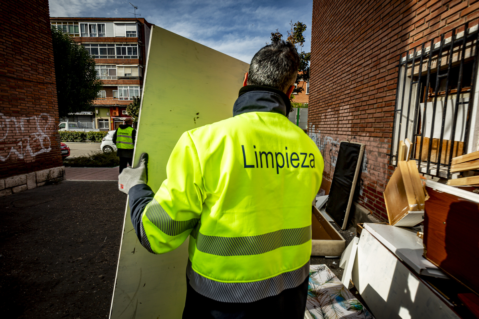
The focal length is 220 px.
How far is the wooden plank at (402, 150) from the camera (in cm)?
266.6
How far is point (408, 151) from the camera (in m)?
2.641
